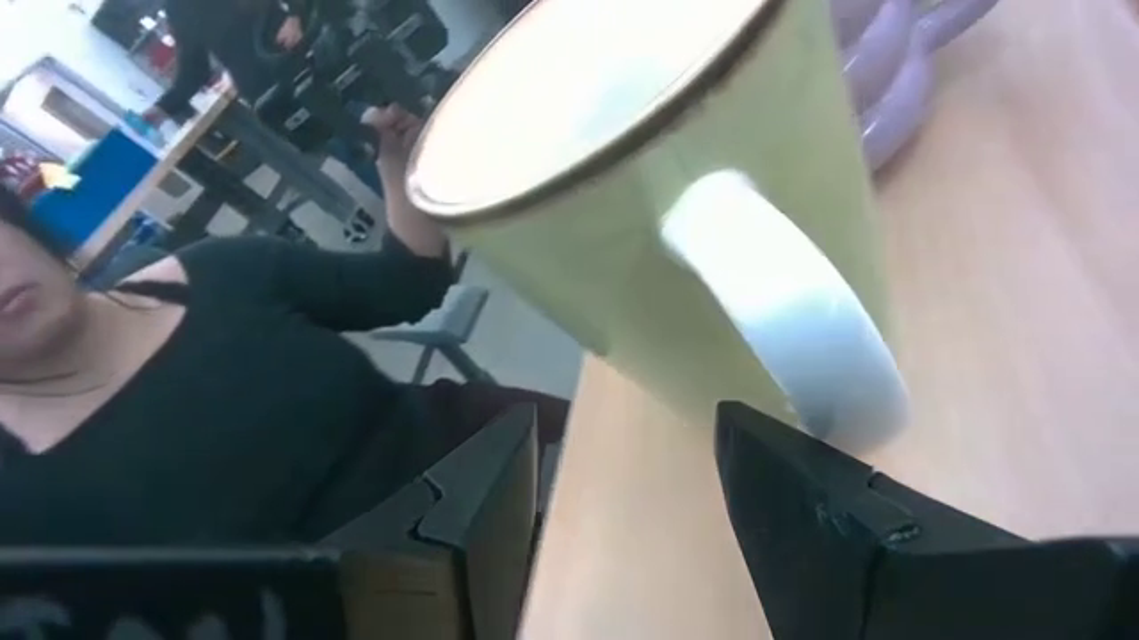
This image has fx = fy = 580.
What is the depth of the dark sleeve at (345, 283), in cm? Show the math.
Physical size ≈ 27.8 cm
Endpoints: (234, 285), (453, 282)
Size in the image = √((453 − 234)² + (285 − 282)²) = 219 px
Depth = focal length × physical size / size in the image = 580 × 27.8 / 219 = 73.6 cm
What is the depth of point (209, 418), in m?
0.638
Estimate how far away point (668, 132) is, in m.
0.094
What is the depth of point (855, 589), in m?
0.063
